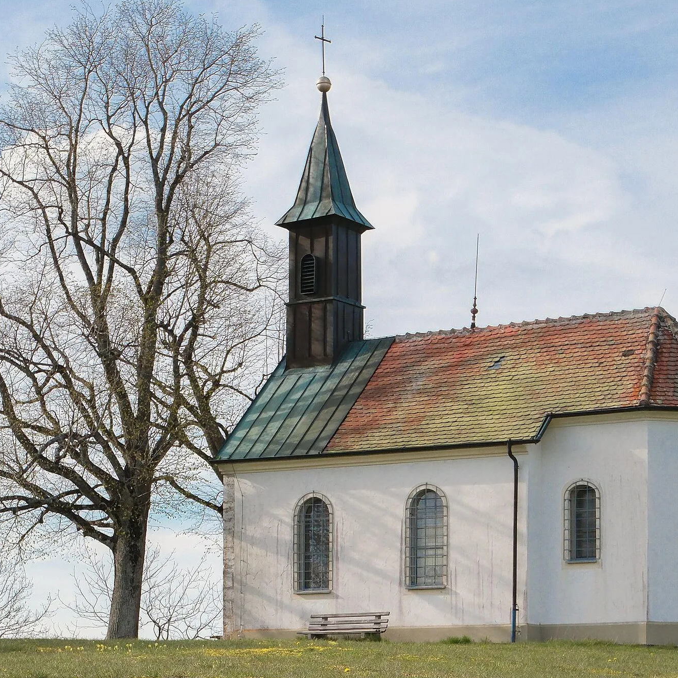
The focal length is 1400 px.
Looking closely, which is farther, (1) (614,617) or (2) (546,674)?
(1) (614,617)

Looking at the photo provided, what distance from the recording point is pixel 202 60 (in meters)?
35.8

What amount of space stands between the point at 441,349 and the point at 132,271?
790 cm

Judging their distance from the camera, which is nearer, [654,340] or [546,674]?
[546,674]

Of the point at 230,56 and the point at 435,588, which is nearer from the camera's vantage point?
the point at 435,588

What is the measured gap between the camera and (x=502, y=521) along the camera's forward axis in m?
28.5

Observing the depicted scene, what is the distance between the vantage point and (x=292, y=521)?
31.2m

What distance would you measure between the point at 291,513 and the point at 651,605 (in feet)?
27.3

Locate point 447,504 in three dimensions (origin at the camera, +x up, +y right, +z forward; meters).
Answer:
(-3.47, 2.27, 29.24)

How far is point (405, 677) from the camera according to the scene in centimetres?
1813

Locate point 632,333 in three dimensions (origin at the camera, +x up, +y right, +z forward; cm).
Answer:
(12, 634, 3039)

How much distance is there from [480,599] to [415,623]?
5.25ft

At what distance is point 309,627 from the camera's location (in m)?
30.0

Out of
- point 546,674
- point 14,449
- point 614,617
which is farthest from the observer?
point 14,449

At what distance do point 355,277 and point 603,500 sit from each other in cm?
1043

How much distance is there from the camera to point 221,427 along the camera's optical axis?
1375 inches

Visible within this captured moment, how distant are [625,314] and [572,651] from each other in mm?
9284

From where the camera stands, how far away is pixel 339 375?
1332 inches

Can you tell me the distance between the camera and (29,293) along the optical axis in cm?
3368

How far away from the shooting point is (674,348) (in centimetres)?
2974

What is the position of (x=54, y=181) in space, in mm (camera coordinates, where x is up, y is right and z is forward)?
(3928, -7094, 35005)

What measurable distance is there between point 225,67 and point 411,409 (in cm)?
1076

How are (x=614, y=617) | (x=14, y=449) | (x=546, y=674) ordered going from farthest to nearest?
(x=14, y=449), (x=614, y=617), (x=546, y=674)
